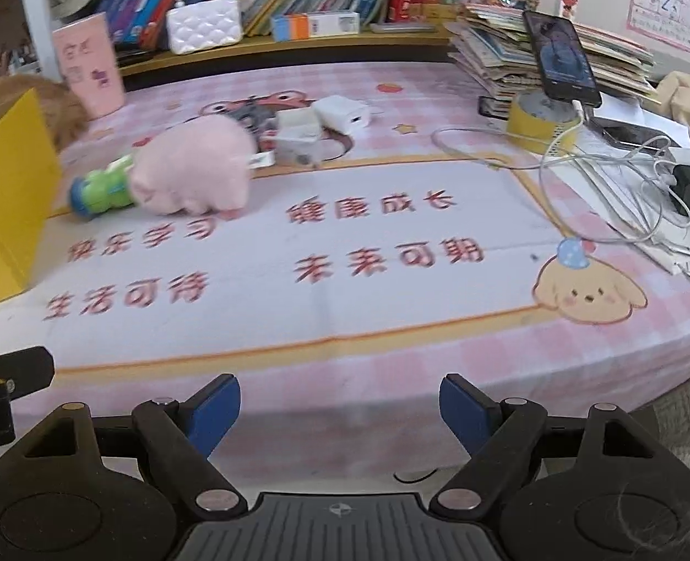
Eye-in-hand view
[request] Find the depth of point 603,363. Report lengths in millimetres.
[reply] 226
[request] Estimate the distance that separates point 293,69 and point 634,134. Report lengths in millimetres.
[reply] 522
[request] Between point 393,469 and point 634,134, which is further from where the shot was taken?
[reply] point 634,134
